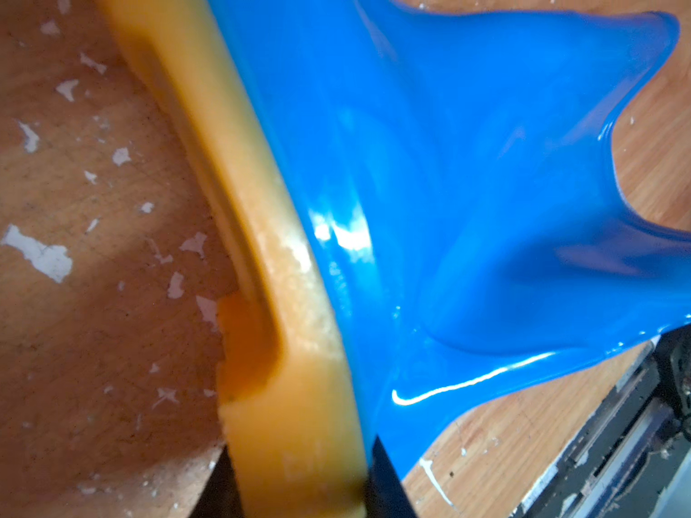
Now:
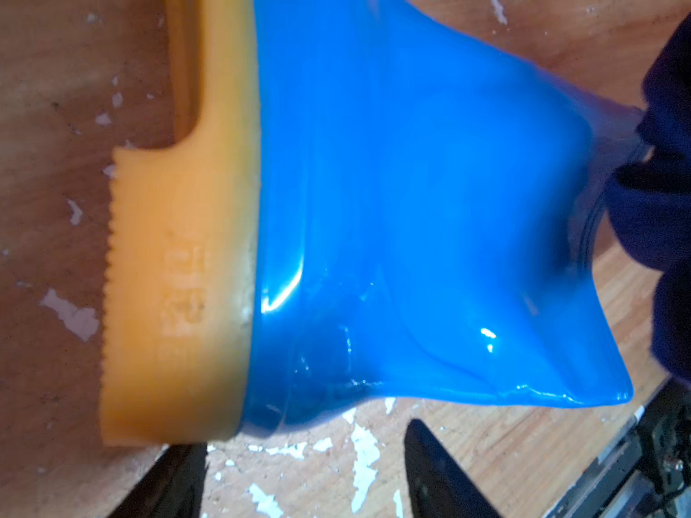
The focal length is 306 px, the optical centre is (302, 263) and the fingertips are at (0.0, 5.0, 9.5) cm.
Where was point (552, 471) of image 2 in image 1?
[572, 400]
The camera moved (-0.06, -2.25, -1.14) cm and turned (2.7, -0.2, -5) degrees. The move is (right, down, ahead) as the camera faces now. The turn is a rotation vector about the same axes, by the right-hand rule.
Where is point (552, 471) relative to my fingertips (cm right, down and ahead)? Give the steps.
In image 1: (572, 400)
Lens distortion: small, but non-square pixels can throw off triangulation
Depth ≈ 20.1 cm
Right of the camera ≈ 16.5 cm
Down from the camera ≈ 12.9 cm
Offset = (right, down, depth) - fingertips = (16.5, 12.9, 20.1) - (0.0, 5.0, 9.5) = (16.5, 7.9, 10.6) cm
Is that point where the fingertips would close? no
